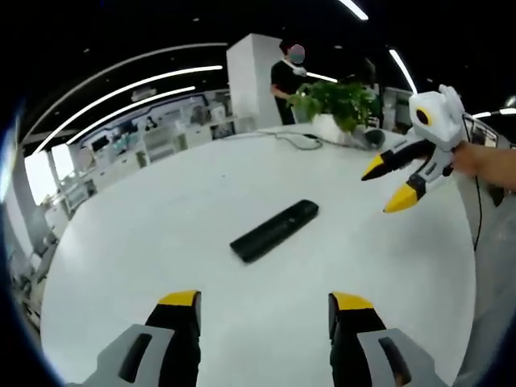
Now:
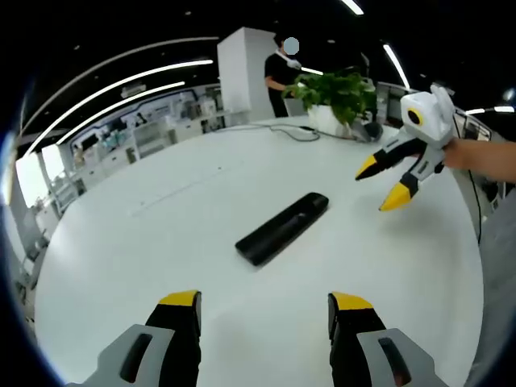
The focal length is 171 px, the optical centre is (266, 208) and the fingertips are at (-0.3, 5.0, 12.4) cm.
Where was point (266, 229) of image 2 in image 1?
[259, 231]
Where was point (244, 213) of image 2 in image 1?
[242, 217]
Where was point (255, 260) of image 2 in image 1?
[245, 258]
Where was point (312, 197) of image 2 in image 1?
[304, 204]
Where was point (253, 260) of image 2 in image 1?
[244, 258]
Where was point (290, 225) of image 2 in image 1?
[281, 228]
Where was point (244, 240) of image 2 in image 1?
[239, 240]
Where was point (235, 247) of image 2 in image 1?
[229, 246]
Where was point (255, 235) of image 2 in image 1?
[250, 236]
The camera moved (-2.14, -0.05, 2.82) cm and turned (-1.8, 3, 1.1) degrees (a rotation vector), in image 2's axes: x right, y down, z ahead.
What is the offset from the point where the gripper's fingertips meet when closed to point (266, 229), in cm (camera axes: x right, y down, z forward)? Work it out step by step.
Match in image 1: (259, 231)
Lens distortion: small
Corrected for the turn = (259, 231) rotated by (1.8, -3, -1.1) degrees = (250, 226)
Shift in x = 250 − 266 = -16 px
Pixels from centre = 250 − 266 = -16 px
Depth = (focal length × move right − pixels from centre × move ahead) / shift = (171 × (-2.14) − (-16) × 2.82) / (-16) = (-365.94 − (-45.12)) / (-16) = -320.82 / (-16) = 20.1 cm
Right of the camera = (x − centre x) × depth / focal length = (266 − 266) × 20.1 / 171 = 0.0 cm
Down from the camera = (y − centre y) × depth / focal length = (229 − 208) × 20.1 / 171 = 2.5 cm
Offset = (right, down, depth) − fingertips = (0.0, 2.5, 20.1) − (-0.3, 5.0, 12.4) = (0.3, -2.5, 7.7) cm
Is that point where the fingertips would close? no
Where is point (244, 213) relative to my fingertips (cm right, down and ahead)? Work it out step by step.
Match in image 1: (242, 217)
Lens distortion: small
Corrected for the turn = (242, 217) rotated by (1.8, -3, -1.1) degrees = (233, 212)
Shift in x = 233 − 244 = -11 px
Pixels from centre = 233 − 266 = -33 px
Depth = (focal length × move right − pixels from centre × move ahead) / shift = (171 × (-2.14) − (-33) × 2.82) / (-11) = (-365.94 − (-93.06)) / (-11) = -272.88 / (-11) = 24.8 cm
Right of the camera = (x − centre x) × depth / focal length = (244 − 266) × 24.8 / 171 = -3.2 cm
Down from the camera = (y − centre y) × depth / focal length = (213 − 208) × 24.8 / 171 = 0.7 cm
Offset = (right, down, depth) − fingertips = (-3.2, 0.7, 24.8) − (-0.3, 5.0, 12.4) = (-2.9, -4.3, 12.4) cm
Is that point where the fingertips would close? no
